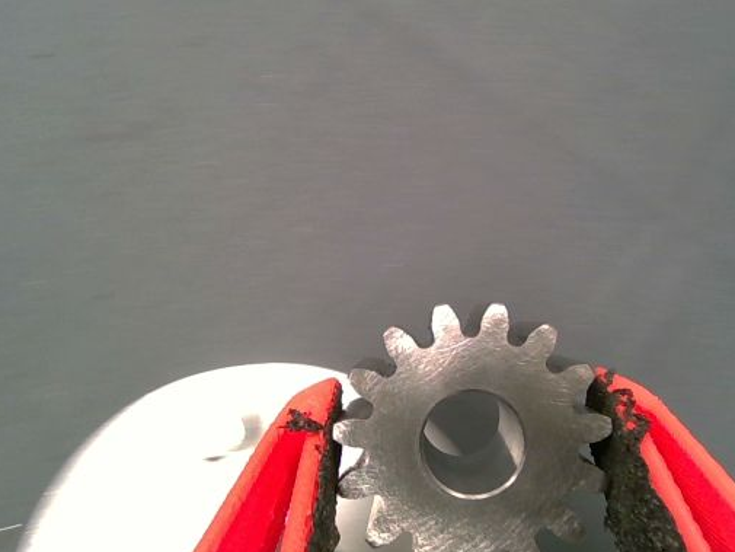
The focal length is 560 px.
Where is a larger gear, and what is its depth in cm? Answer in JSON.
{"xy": [467, 523], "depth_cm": 7.8}
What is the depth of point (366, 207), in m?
0.18
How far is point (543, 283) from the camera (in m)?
0.18
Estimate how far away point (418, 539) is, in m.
0.08
